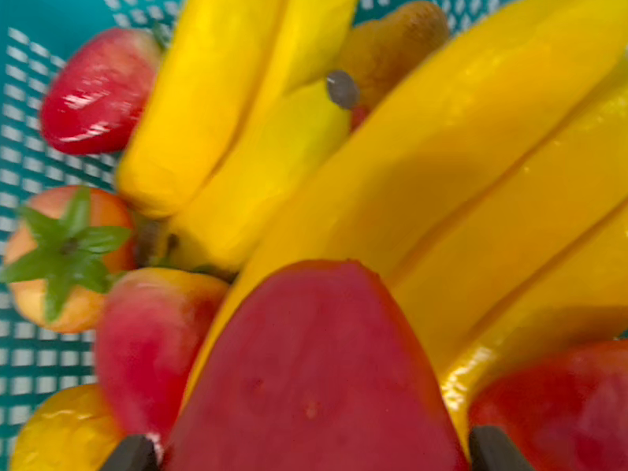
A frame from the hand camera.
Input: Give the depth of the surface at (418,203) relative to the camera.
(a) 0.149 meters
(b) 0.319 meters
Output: a
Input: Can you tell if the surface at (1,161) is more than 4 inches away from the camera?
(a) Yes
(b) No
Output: a
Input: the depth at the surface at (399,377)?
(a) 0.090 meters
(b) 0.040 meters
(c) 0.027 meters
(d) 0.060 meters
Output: a
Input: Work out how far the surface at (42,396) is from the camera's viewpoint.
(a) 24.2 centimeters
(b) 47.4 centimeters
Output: a
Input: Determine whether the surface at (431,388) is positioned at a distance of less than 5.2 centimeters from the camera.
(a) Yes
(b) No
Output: b
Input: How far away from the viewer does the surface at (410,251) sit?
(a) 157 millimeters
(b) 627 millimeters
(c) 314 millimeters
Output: a
